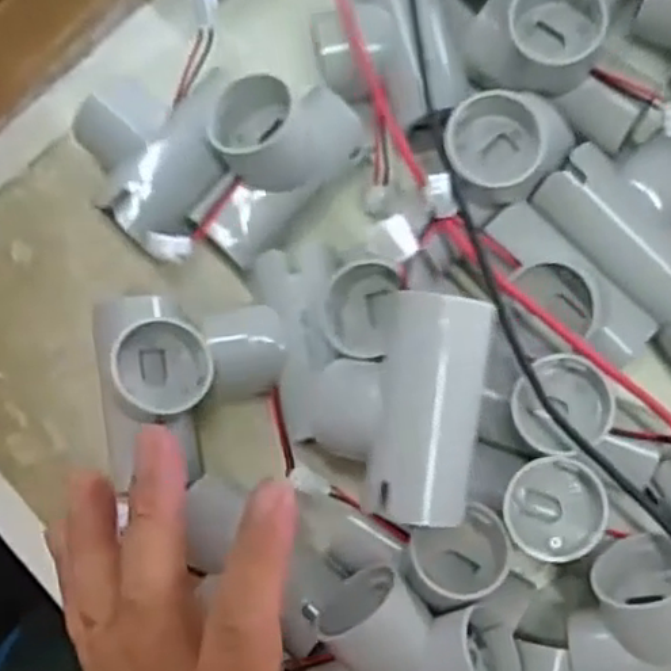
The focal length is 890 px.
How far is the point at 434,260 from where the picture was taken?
349mm

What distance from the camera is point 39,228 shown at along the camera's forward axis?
15.59 inches

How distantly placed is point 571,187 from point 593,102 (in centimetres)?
3.5

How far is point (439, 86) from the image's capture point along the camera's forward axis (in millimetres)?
366

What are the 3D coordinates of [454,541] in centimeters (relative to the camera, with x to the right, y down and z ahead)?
(4.4, 7.6, 31.6)

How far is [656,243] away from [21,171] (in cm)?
26.7

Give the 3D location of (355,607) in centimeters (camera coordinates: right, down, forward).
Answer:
(0.8, 9.6, 30.2)

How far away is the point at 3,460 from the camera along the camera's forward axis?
0.374 meters

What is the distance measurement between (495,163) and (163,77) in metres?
0.145

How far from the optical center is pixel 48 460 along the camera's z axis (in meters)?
0.373

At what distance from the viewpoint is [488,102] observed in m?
0.330

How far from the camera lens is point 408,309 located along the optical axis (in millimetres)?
292

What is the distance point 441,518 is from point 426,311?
0.069m

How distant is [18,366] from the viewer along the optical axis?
38.4 cm

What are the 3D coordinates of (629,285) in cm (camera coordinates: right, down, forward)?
(11.4, -1.8, 33.8)

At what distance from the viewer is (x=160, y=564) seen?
0.927 ft
